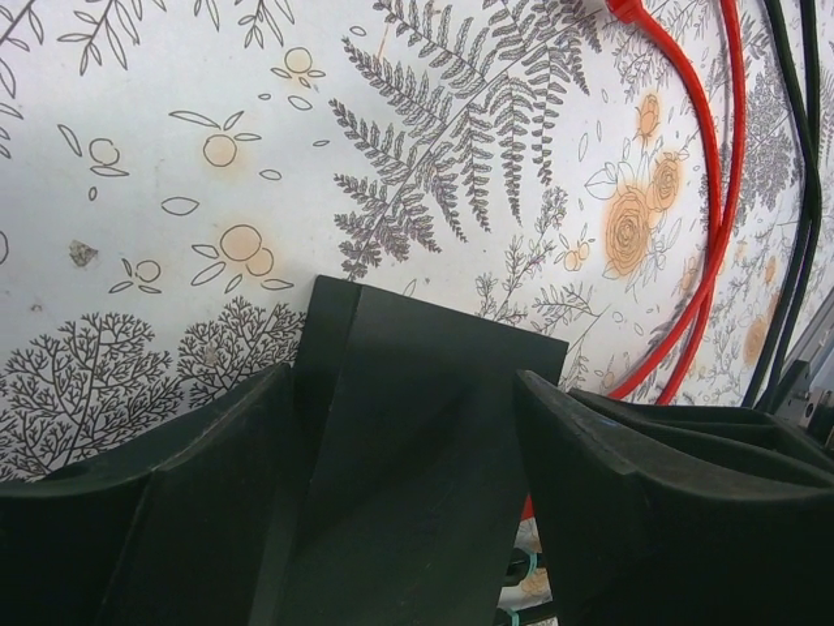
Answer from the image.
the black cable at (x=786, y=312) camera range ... 16.8in
